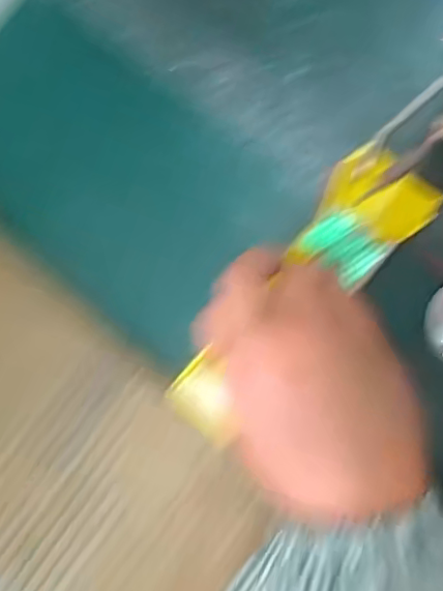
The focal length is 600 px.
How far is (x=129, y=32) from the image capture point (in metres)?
0.351

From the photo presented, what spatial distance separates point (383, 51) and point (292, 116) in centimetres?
6.8

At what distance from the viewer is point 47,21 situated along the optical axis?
0.348 meters

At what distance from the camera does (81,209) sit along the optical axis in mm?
367

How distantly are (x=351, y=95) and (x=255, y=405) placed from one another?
0.186 meters

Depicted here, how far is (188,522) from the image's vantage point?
1.166 feet

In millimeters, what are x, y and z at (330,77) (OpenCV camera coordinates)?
(64, -130, 331)

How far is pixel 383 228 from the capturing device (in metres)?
0.302

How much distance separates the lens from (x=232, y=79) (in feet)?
1.119

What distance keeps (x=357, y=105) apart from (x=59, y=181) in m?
0.180

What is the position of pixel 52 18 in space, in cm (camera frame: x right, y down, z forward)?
(-10.1, -16.6, 34.8)

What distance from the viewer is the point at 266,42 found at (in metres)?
0.335

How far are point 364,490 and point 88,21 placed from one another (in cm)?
29.1

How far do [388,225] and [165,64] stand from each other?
0.544 ft

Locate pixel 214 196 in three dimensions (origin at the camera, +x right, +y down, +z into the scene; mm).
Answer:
(-3, -61, 353)

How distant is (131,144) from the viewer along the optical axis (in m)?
0.358

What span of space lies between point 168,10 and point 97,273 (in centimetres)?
16.2

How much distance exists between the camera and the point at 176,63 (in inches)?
13.68
